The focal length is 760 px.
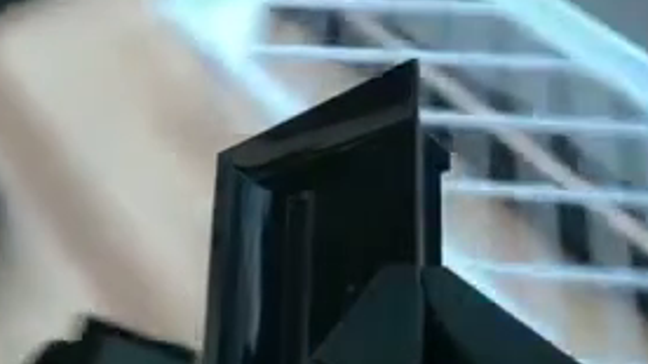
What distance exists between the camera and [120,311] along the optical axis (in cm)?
43.2

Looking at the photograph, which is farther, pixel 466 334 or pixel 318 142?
pixel 318 142

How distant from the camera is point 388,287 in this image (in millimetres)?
97

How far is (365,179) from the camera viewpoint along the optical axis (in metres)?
0.136

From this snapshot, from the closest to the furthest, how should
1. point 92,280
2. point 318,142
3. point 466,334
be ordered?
point 466,334 → point 318,142 → point 92,280

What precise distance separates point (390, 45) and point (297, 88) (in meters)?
0.049

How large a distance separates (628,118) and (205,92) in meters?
0.306

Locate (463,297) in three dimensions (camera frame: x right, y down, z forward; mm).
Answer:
(17, 14, 93)

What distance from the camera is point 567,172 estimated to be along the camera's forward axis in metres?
0.298

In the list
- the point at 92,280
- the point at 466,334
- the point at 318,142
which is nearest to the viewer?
the point at 466,334

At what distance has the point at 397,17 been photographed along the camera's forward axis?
354 millimetres

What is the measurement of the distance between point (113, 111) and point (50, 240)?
106 mm

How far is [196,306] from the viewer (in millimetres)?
432

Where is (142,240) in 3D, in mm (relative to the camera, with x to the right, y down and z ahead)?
(-108, 35, 460)

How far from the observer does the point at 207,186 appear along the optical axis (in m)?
0.483

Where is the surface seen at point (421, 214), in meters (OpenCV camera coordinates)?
(0.016, 0.005, 0.126)

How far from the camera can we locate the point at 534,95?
320 mm

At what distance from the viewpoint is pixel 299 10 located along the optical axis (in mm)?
360

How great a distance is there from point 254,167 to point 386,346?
7.8 cm

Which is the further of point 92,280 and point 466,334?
point 92,280

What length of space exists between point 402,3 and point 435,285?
0.278 meters

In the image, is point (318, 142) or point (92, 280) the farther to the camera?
point (92, 280)

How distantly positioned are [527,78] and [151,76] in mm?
304
